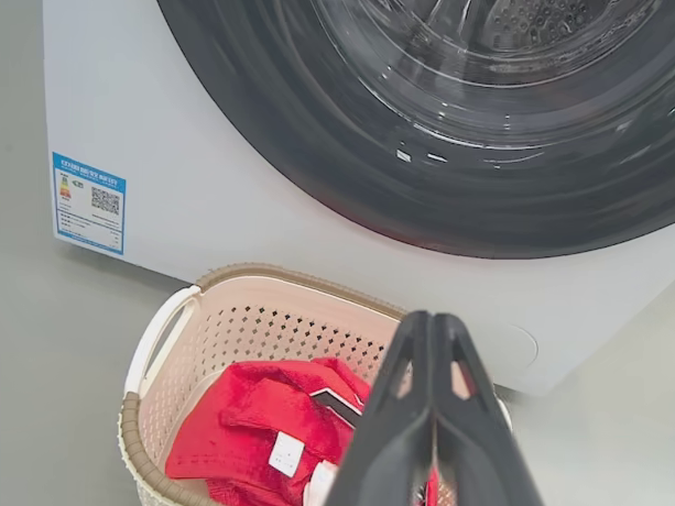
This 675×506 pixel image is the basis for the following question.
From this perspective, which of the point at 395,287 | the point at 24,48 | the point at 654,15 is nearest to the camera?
the point at 654,15

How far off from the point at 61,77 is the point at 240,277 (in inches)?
8.48

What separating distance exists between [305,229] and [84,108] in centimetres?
20.9

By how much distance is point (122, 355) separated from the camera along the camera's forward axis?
549 mm

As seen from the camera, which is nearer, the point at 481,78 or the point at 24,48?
the point at 481,78

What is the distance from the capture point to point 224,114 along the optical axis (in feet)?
1.47

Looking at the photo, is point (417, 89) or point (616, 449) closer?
point (417, 89)

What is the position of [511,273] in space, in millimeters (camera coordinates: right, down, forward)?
(168, 22, 503)

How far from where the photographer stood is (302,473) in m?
0.43

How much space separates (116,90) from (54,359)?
248 mm

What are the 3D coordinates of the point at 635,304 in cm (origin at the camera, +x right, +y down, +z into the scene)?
(29.5, 5.3, 49.8)

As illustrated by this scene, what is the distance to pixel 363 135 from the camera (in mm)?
403

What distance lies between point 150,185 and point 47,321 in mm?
164

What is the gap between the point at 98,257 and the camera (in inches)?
24.17

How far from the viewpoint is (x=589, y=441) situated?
65.4 cm

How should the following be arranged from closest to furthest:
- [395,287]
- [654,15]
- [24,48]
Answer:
[654,15]
[395,287]
[24,48]

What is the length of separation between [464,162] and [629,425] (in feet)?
1.71

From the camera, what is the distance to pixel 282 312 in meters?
0.52

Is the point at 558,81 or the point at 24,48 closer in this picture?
the point at 558,81

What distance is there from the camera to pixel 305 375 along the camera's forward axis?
471mm

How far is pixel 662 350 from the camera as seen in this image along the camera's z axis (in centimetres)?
83.9

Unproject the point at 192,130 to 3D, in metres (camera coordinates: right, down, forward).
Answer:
(-0.118, -0.101, 0.467)

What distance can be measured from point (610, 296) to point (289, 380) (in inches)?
12.39
